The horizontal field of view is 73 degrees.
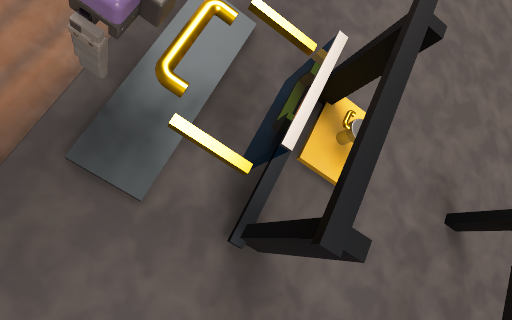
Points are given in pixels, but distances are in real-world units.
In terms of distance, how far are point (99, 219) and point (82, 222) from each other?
0.02 metres

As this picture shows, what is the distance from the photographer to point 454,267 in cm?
60.5

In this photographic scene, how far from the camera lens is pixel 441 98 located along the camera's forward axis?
0.68 metres

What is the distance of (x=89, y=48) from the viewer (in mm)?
328

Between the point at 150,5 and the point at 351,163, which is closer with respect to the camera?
the point at 351,163

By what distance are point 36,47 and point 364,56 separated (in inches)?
16.41

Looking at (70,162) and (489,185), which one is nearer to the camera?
(70,162)

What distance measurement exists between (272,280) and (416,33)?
34.7cm

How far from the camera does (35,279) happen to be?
1.225 feet

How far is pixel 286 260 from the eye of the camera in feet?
1.60

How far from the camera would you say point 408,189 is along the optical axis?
1.974ft

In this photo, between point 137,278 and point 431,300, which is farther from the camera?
point 431,300

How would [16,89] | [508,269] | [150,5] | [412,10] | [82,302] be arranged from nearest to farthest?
[150,5]
[412,10]
[82,302]
[16,89]
[508,269]

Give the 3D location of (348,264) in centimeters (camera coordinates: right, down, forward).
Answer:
(14.1, 15.9, 52.5)

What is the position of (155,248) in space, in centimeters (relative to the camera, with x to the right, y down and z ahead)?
(-12.4, 10.9, 42.6)

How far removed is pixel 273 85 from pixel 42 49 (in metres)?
0.32

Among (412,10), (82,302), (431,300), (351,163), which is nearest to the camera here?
(351,163)

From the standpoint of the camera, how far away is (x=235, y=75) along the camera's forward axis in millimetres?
517

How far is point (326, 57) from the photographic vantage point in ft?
1.16

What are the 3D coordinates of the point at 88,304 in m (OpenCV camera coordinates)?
(-0.188, 0.162, 0.387)

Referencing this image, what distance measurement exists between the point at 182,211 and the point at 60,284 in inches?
6.09

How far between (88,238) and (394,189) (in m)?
0.47

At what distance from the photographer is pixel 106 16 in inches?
11.54
